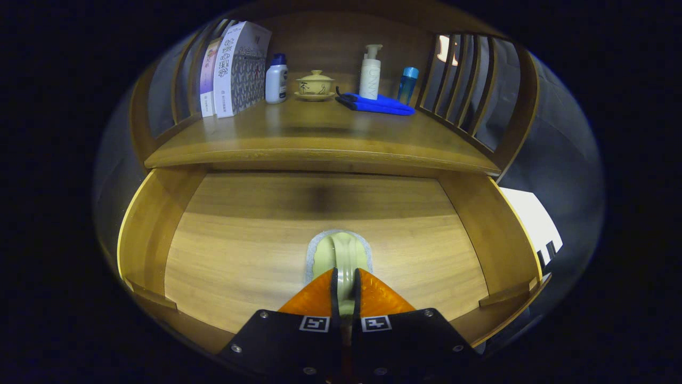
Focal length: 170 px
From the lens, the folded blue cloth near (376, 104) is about 27.7 centimetres away.
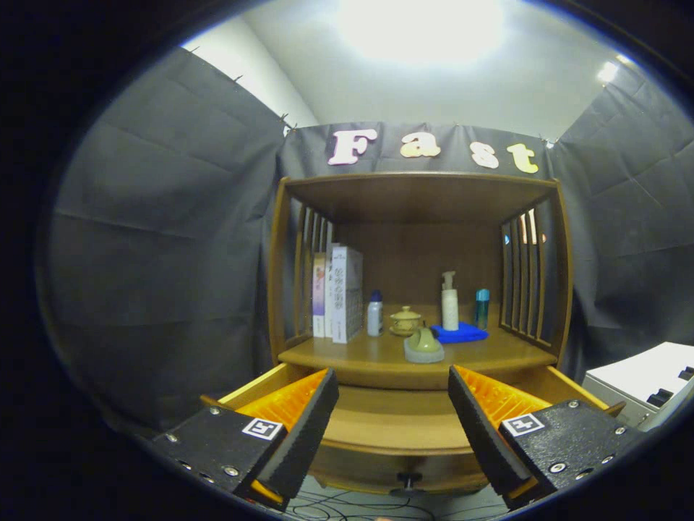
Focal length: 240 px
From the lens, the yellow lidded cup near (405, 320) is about 56.6 centimetres away.
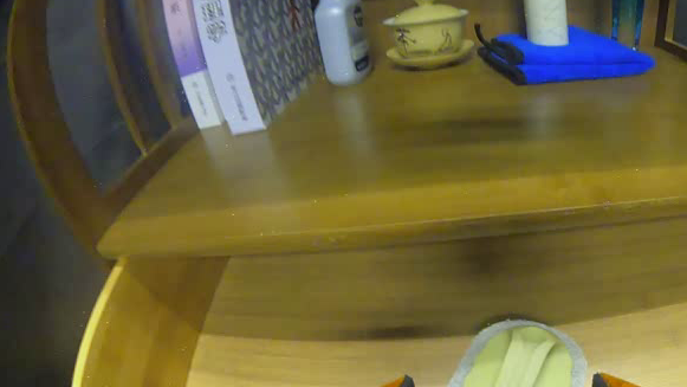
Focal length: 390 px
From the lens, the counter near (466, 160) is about 20.5 centimetres away.
